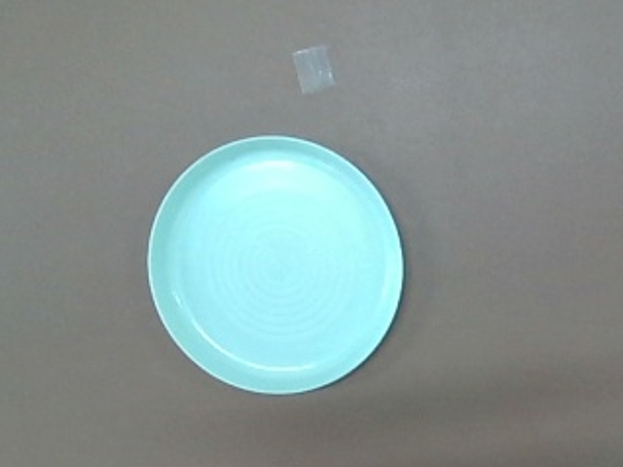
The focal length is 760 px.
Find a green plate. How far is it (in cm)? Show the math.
Location: (273, 267)
Edges: (147, 264), (404, 264)
Size in pixels = 404 - 147 = 257 px
Actual size ≈ 18.6 cm
Depth = focal length · actual size / size in pixels = 760 · 18.6 / 257 = 55.0 cm
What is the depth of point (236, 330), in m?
0.565
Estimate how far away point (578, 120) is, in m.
0.533
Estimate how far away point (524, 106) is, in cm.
53.3
